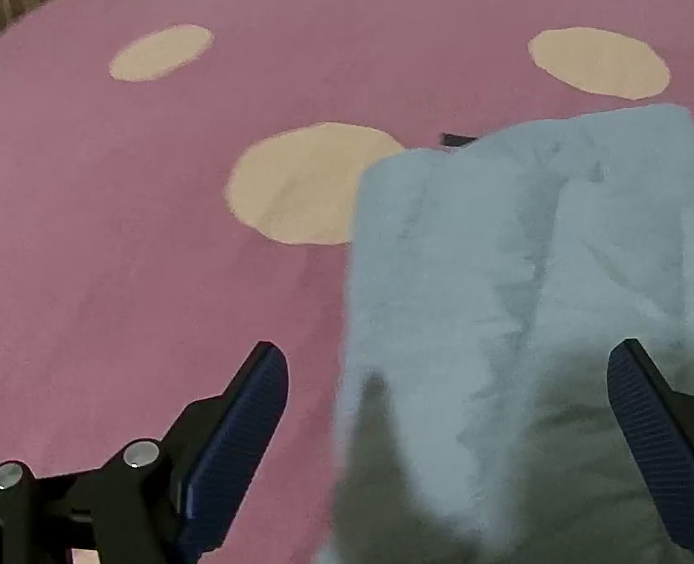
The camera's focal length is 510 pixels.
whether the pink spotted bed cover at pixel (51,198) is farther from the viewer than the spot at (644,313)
Yes
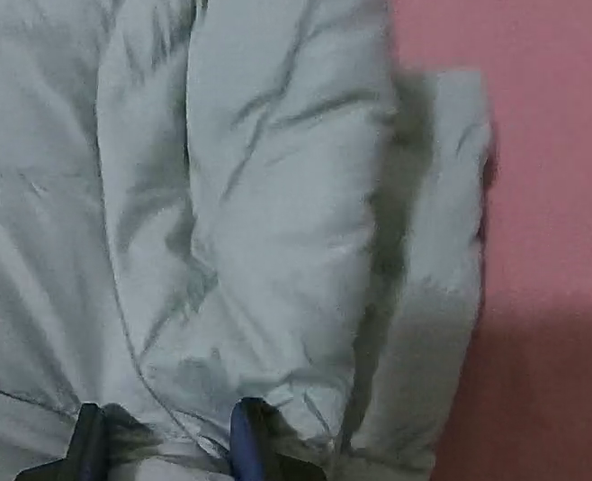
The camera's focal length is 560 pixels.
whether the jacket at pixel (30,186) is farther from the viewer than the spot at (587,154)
No
